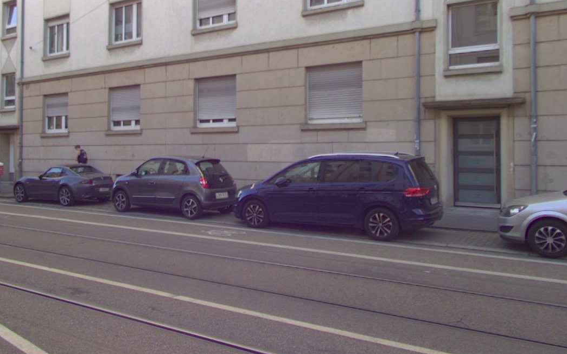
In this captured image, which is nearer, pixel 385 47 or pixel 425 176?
pixel 425 176

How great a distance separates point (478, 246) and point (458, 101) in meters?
4.35

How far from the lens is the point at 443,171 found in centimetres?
1419

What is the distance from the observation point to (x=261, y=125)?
16.6 m

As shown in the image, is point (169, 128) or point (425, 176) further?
point (169, 128)

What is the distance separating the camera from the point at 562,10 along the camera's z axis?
12840 mm

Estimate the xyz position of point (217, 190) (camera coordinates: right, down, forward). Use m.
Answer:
(-1.66, 0.32, 13.42)

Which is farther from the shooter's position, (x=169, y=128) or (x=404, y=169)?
(x=169, y=128)

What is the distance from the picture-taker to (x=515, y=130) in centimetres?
1343

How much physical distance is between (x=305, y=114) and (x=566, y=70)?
6.27 m

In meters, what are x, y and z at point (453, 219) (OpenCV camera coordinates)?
(3.77, 0.91, 13.27)

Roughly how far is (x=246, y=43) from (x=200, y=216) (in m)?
6.21

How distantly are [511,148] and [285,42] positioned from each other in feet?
21.4

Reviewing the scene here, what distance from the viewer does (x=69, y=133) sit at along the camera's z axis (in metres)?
20.9

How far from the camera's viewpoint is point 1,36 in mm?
23309

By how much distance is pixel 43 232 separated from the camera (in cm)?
1010

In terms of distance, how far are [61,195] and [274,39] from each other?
7.98 meters

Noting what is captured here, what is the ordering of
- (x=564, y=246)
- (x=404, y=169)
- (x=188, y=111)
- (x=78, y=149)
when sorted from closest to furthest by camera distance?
(x=564, y=246), (x=404, y=169), (x=188, y=111), (x=78, y=149)

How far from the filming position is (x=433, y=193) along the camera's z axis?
10.9 m

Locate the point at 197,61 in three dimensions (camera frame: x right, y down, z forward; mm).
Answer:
(-2852, -3728, 17658)

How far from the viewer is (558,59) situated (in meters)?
12.9

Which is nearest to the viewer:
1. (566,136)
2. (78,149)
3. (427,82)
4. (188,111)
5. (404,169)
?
(404,169)

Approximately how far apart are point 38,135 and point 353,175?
15547mm
